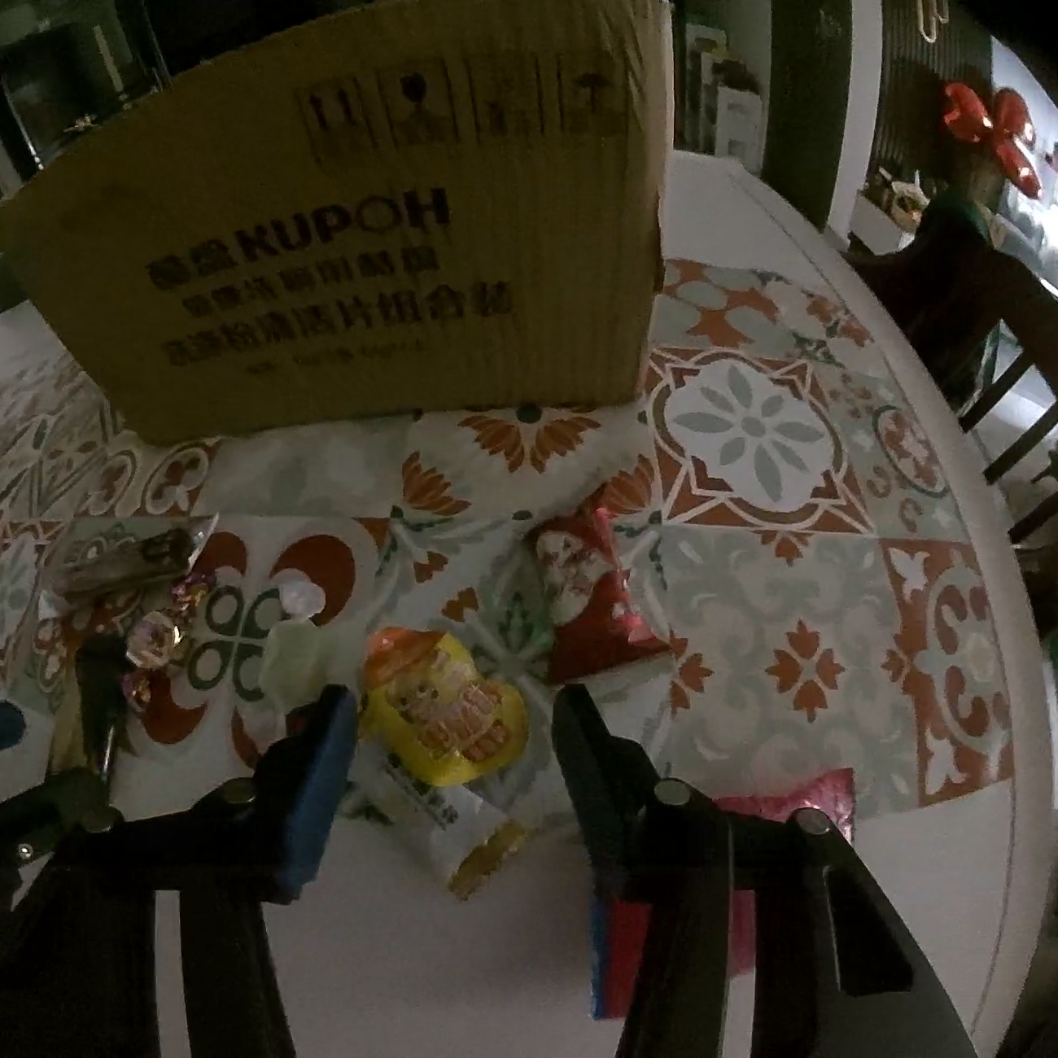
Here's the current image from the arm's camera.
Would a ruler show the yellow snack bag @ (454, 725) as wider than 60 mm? nope
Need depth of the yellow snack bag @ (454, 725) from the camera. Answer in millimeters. From where the picture was taken, the yellow snack bag @ (454, 725) is about 118 mm away.
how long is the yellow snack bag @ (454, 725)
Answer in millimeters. The maximum extent of the yellow snack bag @ (454, 725) is roughly 45 mm.
